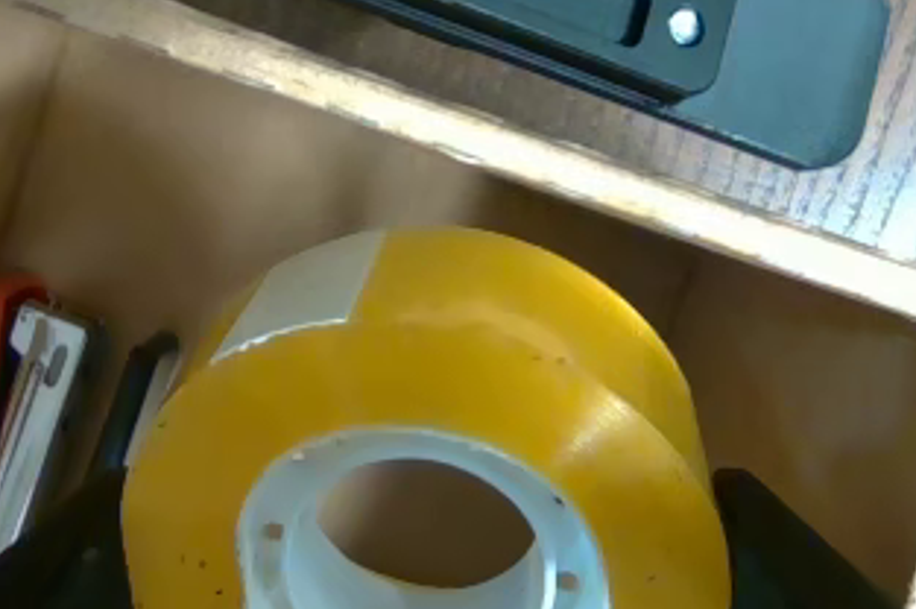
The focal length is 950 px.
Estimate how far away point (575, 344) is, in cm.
7.9
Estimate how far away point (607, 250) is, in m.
0.182
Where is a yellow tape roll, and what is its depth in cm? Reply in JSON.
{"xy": [425, 344], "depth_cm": 7.5}
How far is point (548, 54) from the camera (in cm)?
8.9
